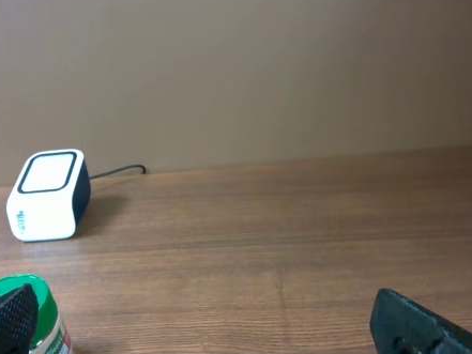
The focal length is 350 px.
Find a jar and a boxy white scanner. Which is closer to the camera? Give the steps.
Jar: pixel (51, 351), depth ≈ 24.9 cm
Boxy white scanner: pixel (49, 196), depth ≈ 45.6 cm
Comparison: 24.9 < 45.6
Closer to the camera: jar
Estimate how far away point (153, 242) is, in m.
0.447
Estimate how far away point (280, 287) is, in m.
0.353
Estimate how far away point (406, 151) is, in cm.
62.8
